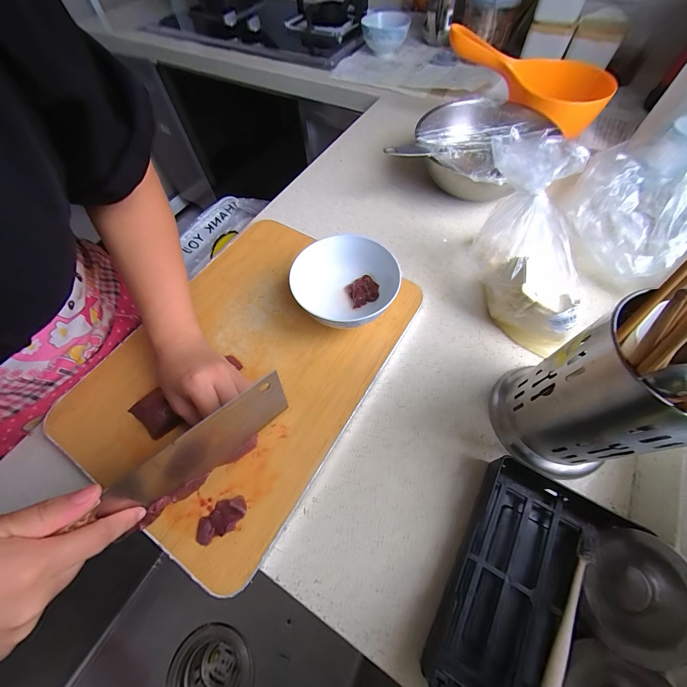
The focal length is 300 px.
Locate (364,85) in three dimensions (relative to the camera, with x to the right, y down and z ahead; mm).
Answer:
(50, -624, 716)

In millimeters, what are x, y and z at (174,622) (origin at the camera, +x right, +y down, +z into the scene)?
(-286, 470, 500)

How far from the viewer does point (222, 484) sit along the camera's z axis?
0.296m

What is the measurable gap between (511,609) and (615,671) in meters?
0.066

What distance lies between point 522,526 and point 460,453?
3.10 inches

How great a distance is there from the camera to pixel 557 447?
0.271m

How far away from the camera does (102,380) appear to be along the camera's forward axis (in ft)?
1.171

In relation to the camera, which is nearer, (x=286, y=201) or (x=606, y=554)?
(x=606, y=554)

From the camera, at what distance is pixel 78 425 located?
0.332 meters

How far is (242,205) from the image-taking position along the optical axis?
64.9cm

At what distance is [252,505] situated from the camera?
0.940 feet

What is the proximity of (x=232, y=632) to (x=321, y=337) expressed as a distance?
17.21 inches

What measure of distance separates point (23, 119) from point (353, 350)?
30.7cm

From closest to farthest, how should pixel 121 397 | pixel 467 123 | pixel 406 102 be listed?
1. pixel 121 397
2. pixel 467 123
3. pixel 406 102

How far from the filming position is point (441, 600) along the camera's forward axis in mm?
259

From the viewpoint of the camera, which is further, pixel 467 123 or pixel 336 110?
pixel 336 110

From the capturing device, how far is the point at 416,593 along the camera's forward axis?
26.3 centimetres

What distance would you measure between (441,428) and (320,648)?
1.148ft

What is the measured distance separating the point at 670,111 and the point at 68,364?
0.948 m

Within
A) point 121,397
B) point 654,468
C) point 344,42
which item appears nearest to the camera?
point 654,468

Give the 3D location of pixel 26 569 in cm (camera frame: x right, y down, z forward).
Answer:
(-17.5, 12.5, 16.3)

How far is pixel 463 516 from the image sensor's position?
28.8 cm

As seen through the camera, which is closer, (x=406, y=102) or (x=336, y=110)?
(x=406, y=102)
